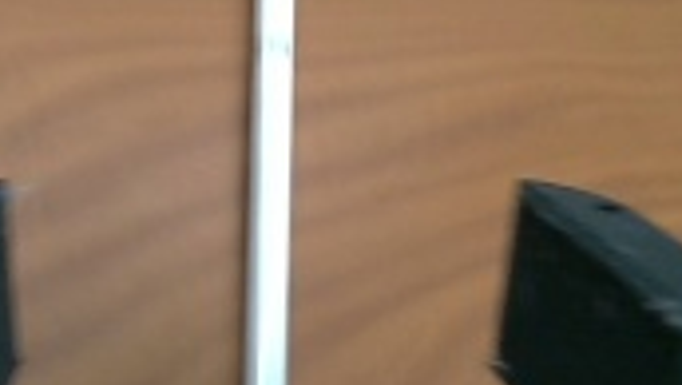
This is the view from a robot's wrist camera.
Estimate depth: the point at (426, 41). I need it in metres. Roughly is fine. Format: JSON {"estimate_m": 0.19}
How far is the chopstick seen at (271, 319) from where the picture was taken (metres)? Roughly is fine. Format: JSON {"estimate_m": 0.14}
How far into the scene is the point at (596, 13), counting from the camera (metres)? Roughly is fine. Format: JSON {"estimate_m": 0.21}
